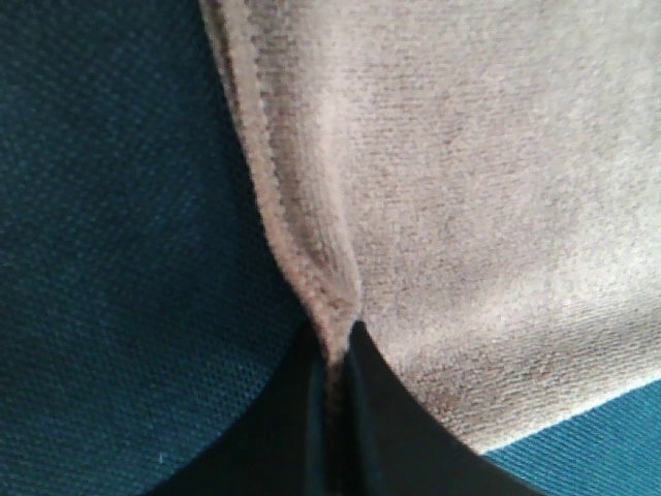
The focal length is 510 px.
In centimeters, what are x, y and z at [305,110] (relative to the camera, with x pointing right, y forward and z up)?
(-0.5, 10.7, 2.4)

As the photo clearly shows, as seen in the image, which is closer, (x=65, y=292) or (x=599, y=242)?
(x=65, y=292)

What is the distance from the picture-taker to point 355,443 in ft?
0.24

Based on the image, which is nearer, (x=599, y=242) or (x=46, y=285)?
(x=46, y=285)

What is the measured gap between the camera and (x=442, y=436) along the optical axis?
73 millimetres

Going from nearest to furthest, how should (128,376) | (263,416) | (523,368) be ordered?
(263,416) → (128,376) → (523,368)

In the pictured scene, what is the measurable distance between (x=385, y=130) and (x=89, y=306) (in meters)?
0.07

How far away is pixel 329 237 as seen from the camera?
4.47 inches

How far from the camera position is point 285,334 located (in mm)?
118

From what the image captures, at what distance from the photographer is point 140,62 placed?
93 mm

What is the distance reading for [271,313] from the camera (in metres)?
0.12

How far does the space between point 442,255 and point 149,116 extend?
7.7 cm

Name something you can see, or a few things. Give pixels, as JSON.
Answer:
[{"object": "hem", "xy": [310, 280]}]

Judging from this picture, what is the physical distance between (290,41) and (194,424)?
0.09 meters

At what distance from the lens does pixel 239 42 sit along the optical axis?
3.91 inches

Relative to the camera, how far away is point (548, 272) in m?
0.15

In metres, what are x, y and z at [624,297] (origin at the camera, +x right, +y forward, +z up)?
(0.091, 0.158, -0.022)
